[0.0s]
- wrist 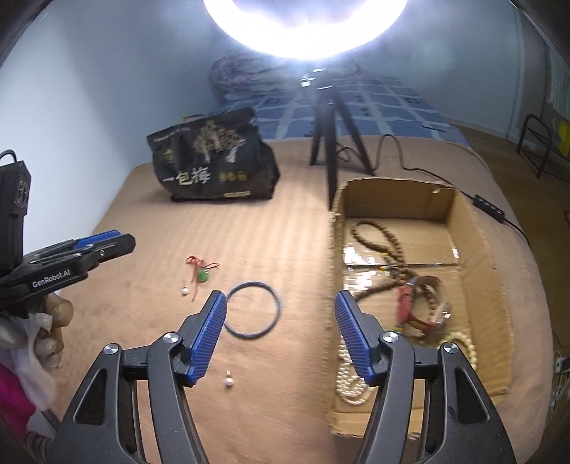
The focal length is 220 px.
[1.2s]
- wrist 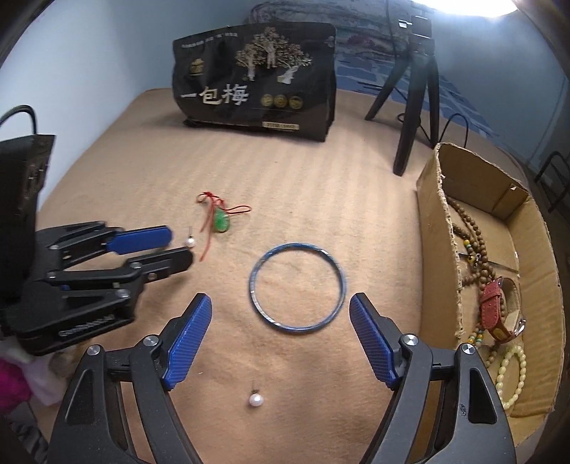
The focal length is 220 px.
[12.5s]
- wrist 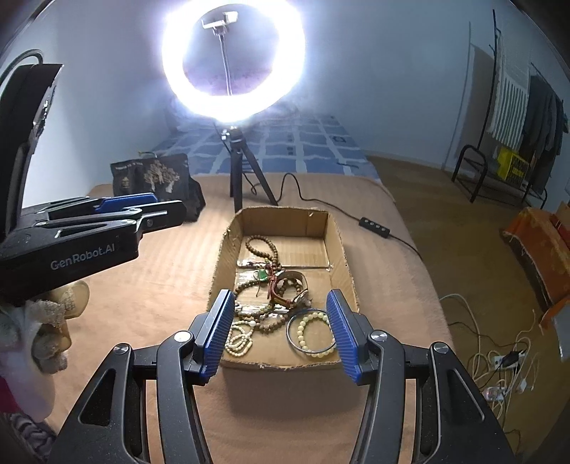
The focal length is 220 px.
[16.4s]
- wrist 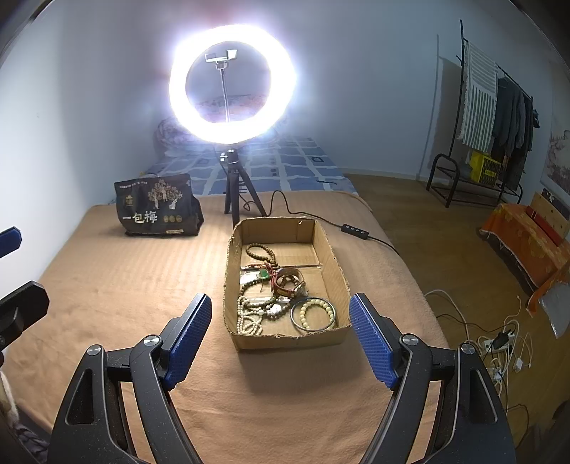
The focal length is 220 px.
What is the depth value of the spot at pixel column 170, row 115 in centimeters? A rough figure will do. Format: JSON {"result_cm": 102}
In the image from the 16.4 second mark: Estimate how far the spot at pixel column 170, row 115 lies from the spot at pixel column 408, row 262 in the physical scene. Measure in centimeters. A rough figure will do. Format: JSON {"result_cm": 151}
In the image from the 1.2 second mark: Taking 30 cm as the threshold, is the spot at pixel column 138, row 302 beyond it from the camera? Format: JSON {"result": false}
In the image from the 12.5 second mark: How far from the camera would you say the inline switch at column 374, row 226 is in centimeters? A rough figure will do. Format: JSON {"result_cm": 43}
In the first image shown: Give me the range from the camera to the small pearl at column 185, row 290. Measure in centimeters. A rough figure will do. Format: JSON {"result_cm": 27}
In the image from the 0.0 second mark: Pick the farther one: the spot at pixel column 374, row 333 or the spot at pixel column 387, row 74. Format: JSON {"result": "spot at pixel column 387, row 74"}
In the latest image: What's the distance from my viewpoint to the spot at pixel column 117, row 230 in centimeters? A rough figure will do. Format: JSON {"result_cm": 52}
